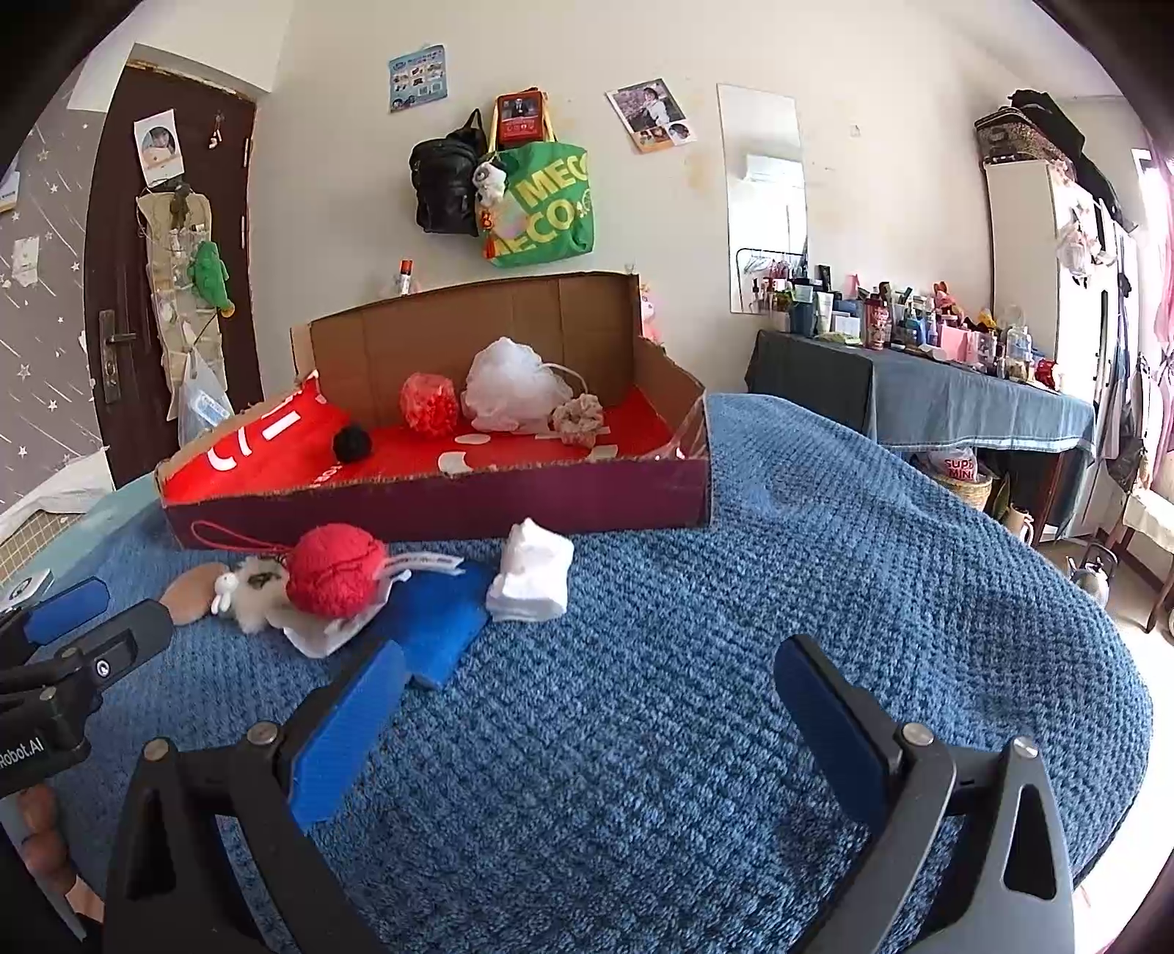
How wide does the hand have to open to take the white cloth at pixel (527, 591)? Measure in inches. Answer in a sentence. The real width of the white cloth at pixel (527, 591) is roughly 1.2 inches.
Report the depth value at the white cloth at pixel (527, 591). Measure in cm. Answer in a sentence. Seen from the camera, the white cloth at pixel (527, 591) lies at a depth of 16.8 centimeters.
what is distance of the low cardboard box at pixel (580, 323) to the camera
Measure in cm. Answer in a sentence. Relative to the camera, the low cardboard box at pixel (580, 323) sits at a depth of 41.6 centimeters.
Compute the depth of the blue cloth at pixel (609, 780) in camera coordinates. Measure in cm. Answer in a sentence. The range from the camera to the blue cloth at pixel (609, 780) is 10.5 centimeters.
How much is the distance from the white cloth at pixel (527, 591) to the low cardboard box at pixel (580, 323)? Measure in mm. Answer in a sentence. In the real scene, the white cloth at pixel (527, 591) and the low cardboard box at pixel (580, 323) are separated by 328 millimeters, point to point.
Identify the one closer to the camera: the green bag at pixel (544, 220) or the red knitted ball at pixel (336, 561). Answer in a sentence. Depth-wise, of the green bag at pixel (544, 220) and the red knitted ball at pixel (336, 561), the nearer is the red knitted ball.
